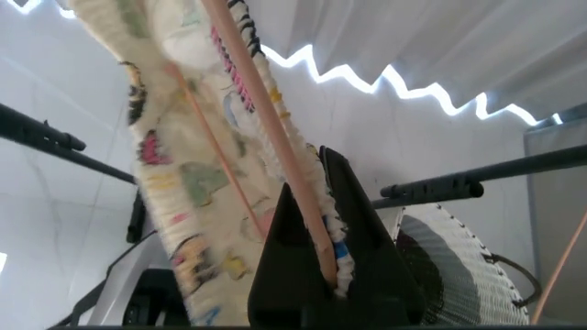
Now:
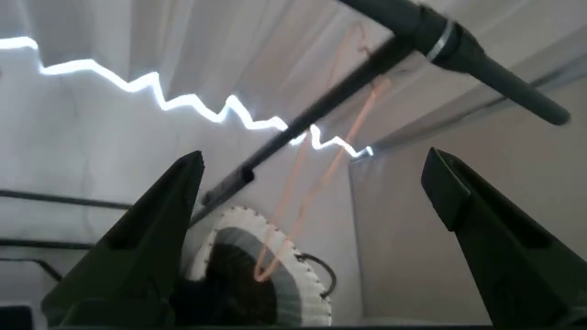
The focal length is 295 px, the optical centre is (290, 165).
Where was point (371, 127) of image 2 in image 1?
[574, 88]
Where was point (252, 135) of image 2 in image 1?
[407, 104]
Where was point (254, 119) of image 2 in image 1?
[410, 88]
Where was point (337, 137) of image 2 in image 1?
[512, 105]
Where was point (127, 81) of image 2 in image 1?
[285, 57]
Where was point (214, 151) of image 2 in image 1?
[368, 124]
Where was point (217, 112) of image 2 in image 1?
[371, 82]
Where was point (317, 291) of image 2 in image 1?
[509, 297]
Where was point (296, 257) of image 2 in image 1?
[485, 257]
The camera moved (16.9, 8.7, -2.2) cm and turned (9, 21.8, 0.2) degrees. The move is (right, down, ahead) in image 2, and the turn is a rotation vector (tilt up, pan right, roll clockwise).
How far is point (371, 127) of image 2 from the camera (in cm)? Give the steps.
Same point in image 1: (574, 88)
Lens distortion: too large to triangulate
Estimated depth: about 136.0 cm
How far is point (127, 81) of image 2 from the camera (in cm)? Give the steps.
Same point in image 1: (285, 57)
Lens distortion: small
With the camera's turn undone = (285, 57) rotated by (-9, -21.8, -0.2) degrees = (169, 101)
Parallax in x = 169 - 127 = 42 px
Pixels from centre = 169 - 290 = -121 px
Depth = (focal length * move right - pixels from centre * move ahead) / parallax = (295 * 16.9 - (-121) * (-2.2)) / 42 = (4985.5 - 266.2) / 42 = 4719.3 / 42 = 112.4 cm
